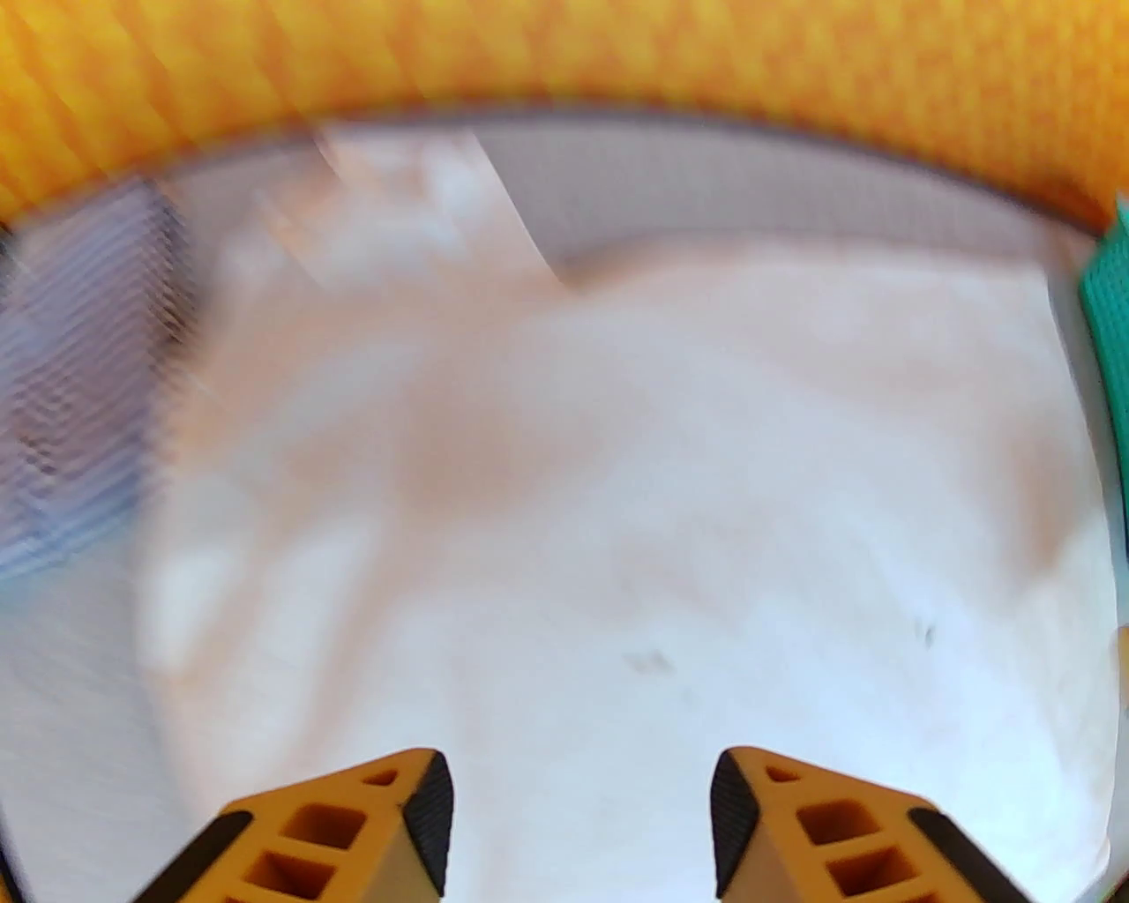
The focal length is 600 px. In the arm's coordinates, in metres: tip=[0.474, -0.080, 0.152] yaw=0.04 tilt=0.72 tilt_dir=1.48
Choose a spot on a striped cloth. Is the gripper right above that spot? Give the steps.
Striped cloth: at (95, 287)
Going straight down, the gripper lands at: (494, 665)
Error right in the picture ~ -0.223 m
Error up in the picture ~ 0.169 m
Picture right, in the arm's axes = (cos(yaw), sin(yaw)) = (cos(0.04), sin(0.04)) = (0.999, 0.040)
Picture up, in the arm's axes = (-sin(yaw), cos(yaw)) = (-0.040, 0.999)
Move = error right * picture right + error up * picture up = -0.223 * (0.999, 0.040) + 0.169 * (-0.040, 0.999) = (-0.230, 0.160) m
New position = tip + move = (0.474, -0.080) + (-0.230, 0.160) = (0.244, 0.080) m
Length of the move = sqrt((-0.230)**2 + 0.160**2) = 0.280 m
Lined up (within 0.02 m)? 0.280 >= 0.02, so no
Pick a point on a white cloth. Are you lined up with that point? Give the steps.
White cloth: at (695, 503)
Going straight down, the gripper lands at: (494, 665)
Error right in the picture ~ 0.088 m
Error up in the picture ~ 0.070 m
Picture right, in the arm's axes = (cos(yaw), sin(yaw)) = (cos(0.04), sin(0.04)) = (0.999, 0.040)
Picture up, in the arm's axes = (-sin(yaw), cos(yaw)) = (-0.040, 0.999)
Move = error right * picture right + error up * picture up = 0.088 * (0.999, 0.040) + 0.070 * (-0.040, 0.999) = (0.085, 0.073) m
New position = tip + move = (0.474, -0.080) + (0.085, 0.073) = (0.559, -0.007) m
Length of the move = sqrt(0.085**2 + 0.073**2) = 0.112 m
Lined up (within 0.02 m)? 0.112 >= 0.02, so no
